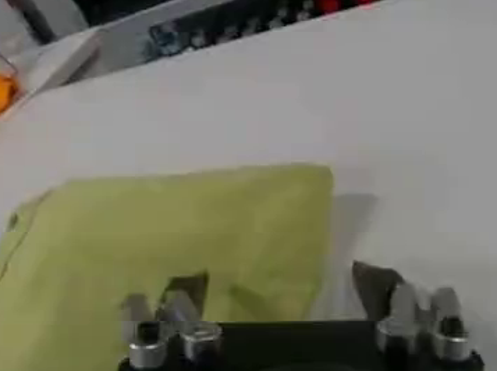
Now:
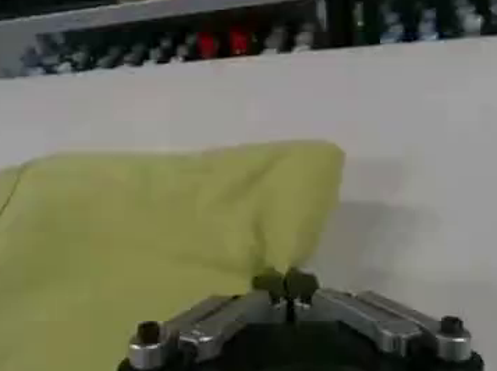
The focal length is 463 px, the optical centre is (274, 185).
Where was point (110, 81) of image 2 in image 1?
[292, 36]
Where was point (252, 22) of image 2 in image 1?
out of view
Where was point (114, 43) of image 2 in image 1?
[229, 22]
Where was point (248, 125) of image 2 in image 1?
[489, 47]
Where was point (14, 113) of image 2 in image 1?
[205, 82]
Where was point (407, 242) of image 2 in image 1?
out of view
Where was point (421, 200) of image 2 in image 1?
out of view
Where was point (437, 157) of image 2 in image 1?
out of view
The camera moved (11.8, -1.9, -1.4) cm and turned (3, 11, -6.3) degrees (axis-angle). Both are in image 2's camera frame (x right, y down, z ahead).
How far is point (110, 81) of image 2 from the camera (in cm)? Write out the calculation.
Same point in image 1: (292, 36)
Lens distortion: small
Without the rotation = (292, 36) rotated by (-3, -11, 6.3) degrees = (218, 59)
Parallax in x = 218 − 110 = 108 px
Pixels from centre = 218 − 274 = -56 px
Depth = (focal length × move right − pixels from centre × move ahead) / parallax = (463 × 11.8 − (-56) × (-1.4)) / 108 = (5463.4 − 78.4) / 108 = 5385 / 108 = 49.9 cm
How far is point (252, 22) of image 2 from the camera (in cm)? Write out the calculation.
Same point in image 1: out of view, so can't triangulate
Estimated depth ≈ 110.4 cm
